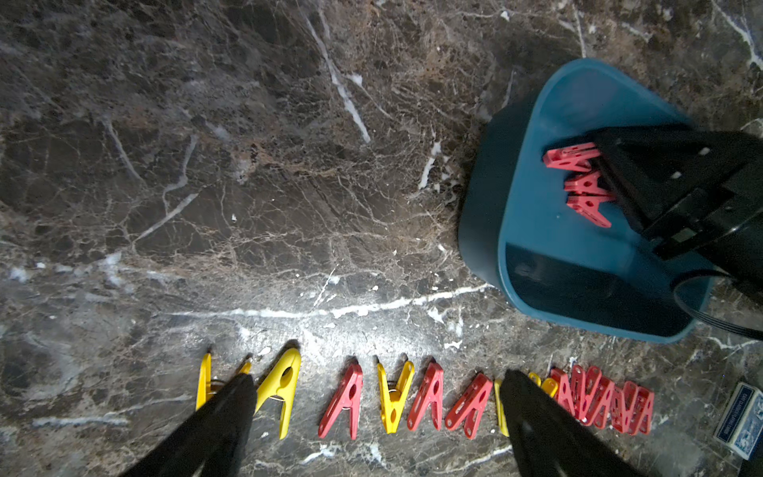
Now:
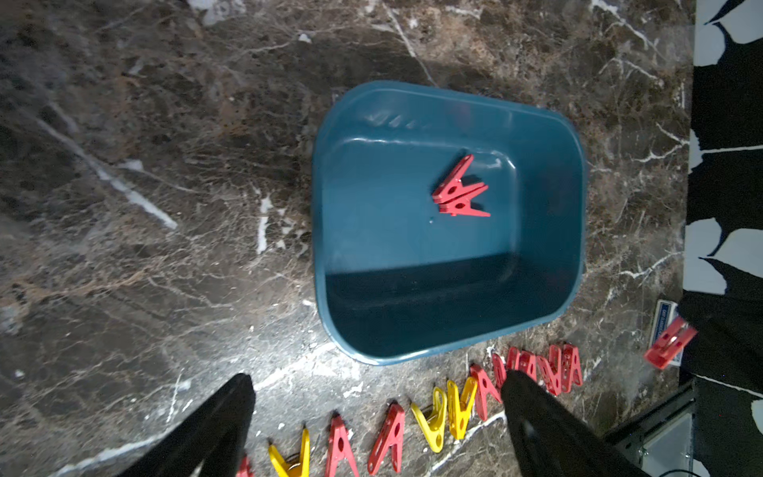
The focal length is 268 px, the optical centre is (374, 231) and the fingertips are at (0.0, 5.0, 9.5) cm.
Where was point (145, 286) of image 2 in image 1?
[333, 182]
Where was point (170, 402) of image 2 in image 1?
[321, 290]
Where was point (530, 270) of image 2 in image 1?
[634, 293]
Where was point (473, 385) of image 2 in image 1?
[552, 386]
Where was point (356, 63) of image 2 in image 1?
[537, 50]
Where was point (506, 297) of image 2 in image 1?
[604, 308]
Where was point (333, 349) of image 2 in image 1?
[449, 299]
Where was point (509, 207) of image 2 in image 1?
[627, 229]
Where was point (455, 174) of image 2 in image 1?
[595, 176]
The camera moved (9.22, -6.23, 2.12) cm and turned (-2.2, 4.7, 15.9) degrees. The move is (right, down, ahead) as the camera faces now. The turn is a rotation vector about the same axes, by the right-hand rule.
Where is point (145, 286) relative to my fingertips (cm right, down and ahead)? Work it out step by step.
In image 1: (333, 182)
Lens distortion: small
With the camera's turn undone = (333, 182) rotated by (2.2, -4.7, -15.9) degrees = (296, 187)
Parallax in x = 296 - 145 = 151 px
Pixels from centre = 296 - 374 = -78 px
Depth = (focal length * move right - pixels from centre * move ahead) / parallax = (268 * 9.22 - (-78) * 2.12) / 151 = (2470.96 - (-165.36)) / 151 = 2636.32 / 151 = 17.5 cm
Right of the camera: about -15.0 cm
Down from the camera: about 3.4 cm
Offset = (right, down, depth) - fingertips = (-15.0, 3.4, 17.5) - (0.0, 5.0, 9.5) = (-15.0, -1.6, 8.0) cm
Is that point where the fingertips would close? no
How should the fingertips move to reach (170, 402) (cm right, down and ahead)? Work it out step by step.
In image 1: (321, 290)
Lens distortion: small
With the camera's turn undone = (321, 290) rotated by (2.2, -4.7, -15.9) degrees = (316, 296)
Parallax in x = 316 - 170 = 146 px
Pixels from centre = 316 - 374 = -58 px
Depth = (focal length * move right - pixels from centre * move ahead) / parallax = (268 * 9.22 - (-58) * 2.12) / 146 = (2470.96 - (-122.96)) / 146 = 2593.92 / 146 = 17.8 cm
Right of the camera: about -13.6 cm
Down from the camera: about 10.7 cm
Offset = (right, down, depth) - fingertips = (-13.6, 10.7, 17.8) - (0.0, 5.0, 9.5) = (-13.6, 5.7, 8.3) cm
Is that point where the fingertips would close? no
